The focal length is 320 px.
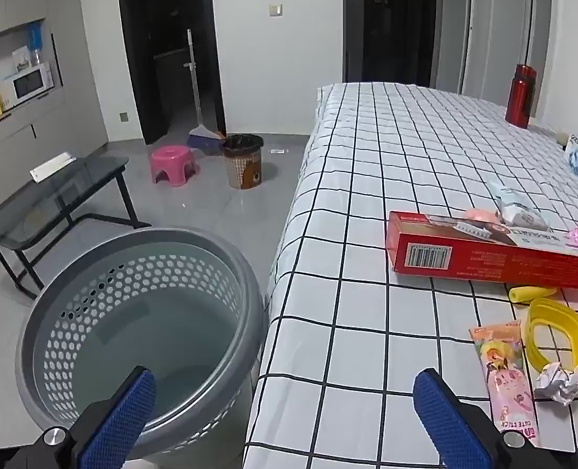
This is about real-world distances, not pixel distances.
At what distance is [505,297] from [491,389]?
107 mm

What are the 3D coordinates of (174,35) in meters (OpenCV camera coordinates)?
(-1.027, -1.885, 2.434)

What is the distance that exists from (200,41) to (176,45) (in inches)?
26.94

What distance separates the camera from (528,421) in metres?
0.13

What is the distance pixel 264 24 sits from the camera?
192.3 centimetres

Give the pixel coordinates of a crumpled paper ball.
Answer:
(558,384)

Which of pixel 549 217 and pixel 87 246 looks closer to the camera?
pixel 549 217

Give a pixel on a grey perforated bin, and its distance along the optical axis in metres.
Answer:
[138,333], 0.409 metres

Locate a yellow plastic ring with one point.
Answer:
[558, 336]

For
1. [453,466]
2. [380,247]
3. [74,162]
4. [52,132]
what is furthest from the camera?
[52,132]

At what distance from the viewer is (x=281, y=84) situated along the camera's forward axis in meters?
2.21

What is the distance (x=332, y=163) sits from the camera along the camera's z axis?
42.5 centimetres

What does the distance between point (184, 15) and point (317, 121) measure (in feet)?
8.42

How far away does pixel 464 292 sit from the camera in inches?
9.38

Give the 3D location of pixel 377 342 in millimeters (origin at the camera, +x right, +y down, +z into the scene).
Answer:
(61, 73, 206)

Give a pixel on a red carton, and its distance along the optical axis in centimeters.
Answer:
(485, 252), 22.2 centimeters

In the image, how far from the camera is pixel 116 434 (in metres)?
0.07

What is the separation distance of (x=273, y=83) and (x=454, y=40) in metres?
1.96

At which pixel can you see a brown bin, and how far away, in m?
[243, 160], 1.782 m

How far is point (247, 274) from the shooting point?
0.29 m

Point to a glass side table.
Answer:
(60, 202)

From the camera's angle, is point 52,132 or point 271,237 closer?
point 271,237

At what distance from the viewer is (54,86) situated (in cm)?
192.1
